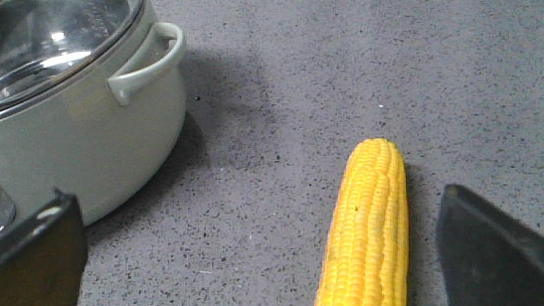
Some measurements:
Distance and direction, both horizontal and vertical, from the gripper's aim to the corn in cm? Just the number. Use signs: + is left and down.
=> (-5.7, 12.1)
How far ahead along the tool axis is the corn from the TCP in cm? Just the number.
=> 10.5
